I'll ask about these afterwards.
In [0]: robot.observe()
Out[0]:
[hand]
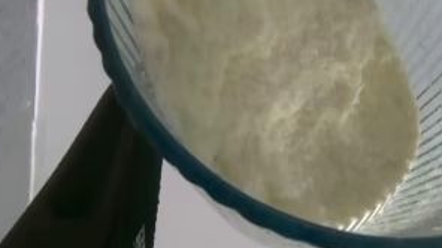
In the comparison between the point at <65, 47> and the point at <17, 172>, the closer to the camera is the point at <65, 47>.
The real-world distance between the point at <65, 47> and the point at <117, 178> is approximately 33.2 cm.
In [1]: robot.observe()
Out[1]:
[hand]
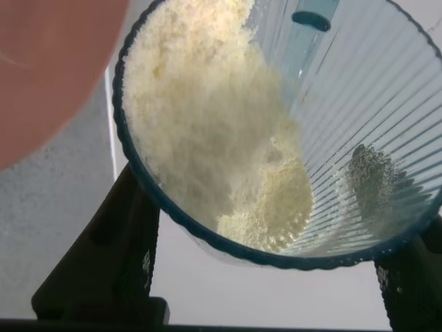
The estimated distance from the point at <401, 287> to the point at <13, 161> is 13.3 cm.
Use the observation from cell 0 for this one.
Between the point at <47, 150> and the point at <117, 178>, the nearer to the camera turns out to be the point at <117, 178>.
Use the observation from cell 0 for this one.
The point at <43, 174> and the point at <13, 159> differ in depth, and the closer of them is the point at <13, 159>.
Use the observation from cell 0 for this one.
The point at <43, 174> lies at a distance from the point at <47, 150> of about 6.2 cm.
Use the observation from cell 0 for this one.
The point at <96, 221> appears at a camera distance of 7.9 cm.
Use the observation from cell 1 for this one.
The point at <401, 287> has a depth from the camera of 8.0 cm.
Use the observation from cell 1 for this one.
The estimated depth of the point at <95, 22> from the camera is 14.4 cm.
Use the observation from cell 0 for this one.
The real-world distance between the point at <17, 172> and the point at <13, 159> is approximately 3.7 cm.
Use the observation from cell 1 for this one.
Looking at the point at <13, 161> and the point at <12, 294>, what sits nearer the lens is the point at <13, 161>.
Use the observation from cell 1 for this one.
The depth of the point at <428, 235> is 7.8 cm.
